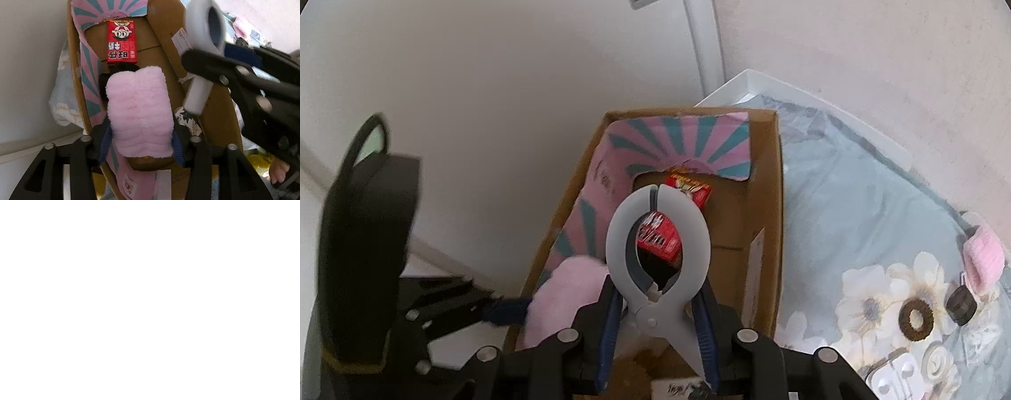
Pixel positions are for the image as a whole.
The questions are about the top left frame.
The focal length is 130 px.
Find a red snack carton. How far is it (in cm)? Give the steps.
Position in the image: (122, 42)
Opposite edges: (107, 42), (136, 41)
Apparent span = √((136 − 107)² + (42 − 41)²) = 29 px
True span ≈ 5.5 cm
Depth = focal length × true span / apparent span = 130 × 5.5 / 29 = 24.7 cm
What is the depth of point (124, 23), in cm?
24.8
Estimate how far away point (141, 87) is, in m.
0.101
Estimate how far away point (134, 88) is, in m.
0.101
